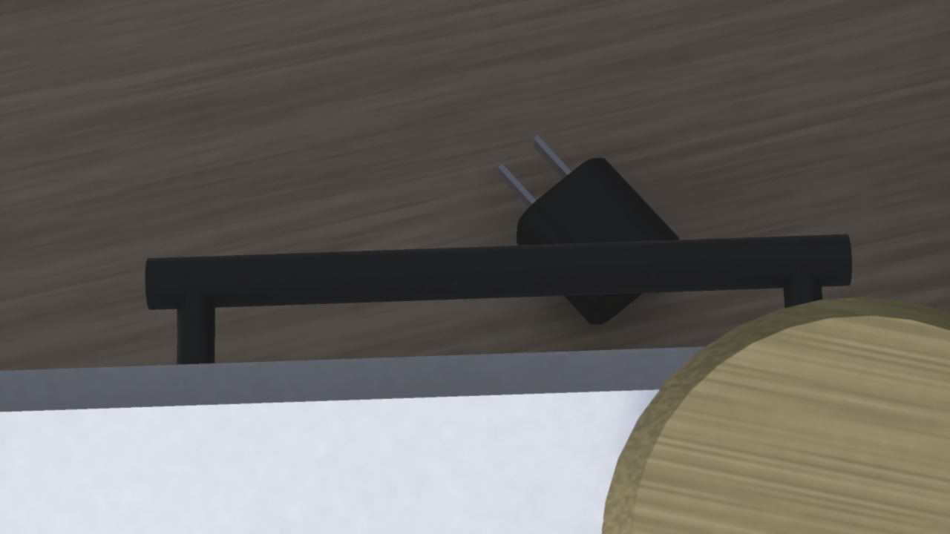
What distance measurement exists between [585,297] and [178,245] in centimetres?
11.6

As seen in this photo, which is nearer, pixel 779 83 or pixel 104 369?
pixel 104 369

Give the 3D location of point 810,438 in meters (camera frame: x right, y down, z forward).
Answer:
(0.046, 0.024, 0.344)

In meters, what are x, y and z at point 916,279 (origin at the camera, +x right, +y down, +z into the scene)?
(0.120, 0.003, 0.685)

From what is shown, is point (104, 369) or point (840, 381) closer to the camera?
point (840, 381)

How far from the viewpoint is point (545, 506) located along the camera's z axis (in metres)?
0.455

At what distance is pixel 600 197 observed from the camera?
66.7cm

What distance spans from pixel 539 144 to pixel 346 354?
77 mm

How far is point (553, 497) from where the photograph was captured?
1.493 ft

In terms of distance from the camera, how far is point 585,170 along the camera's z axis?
2.196 ft

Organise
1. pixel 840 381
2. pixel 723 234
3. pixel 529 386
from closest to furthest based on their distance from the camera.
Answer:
1. pixel 840 381
2. pixel 529 386
3. pixel 723 234

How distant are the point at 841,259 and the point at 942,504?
183mm

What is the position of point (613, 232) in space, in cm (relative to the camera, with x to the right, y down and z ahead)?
(3.7, -0.9, 66.4)

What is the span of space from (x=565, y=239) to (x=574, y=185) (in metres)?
0.015

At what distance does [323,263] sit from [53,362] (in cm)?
18.2

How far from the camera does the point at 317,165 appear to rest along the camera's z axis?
69.9 cm

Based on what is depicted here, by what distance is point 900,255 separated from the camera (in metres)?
0.687

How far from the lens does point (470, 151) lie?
2.294 ft

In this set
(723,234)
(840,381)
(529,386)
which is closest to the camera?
(840,381)

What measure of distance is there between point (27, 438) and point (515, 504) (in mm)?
90

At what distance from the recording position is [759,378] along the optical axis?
34.7cm

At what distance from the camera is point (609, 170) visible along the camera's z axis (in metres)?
0.672
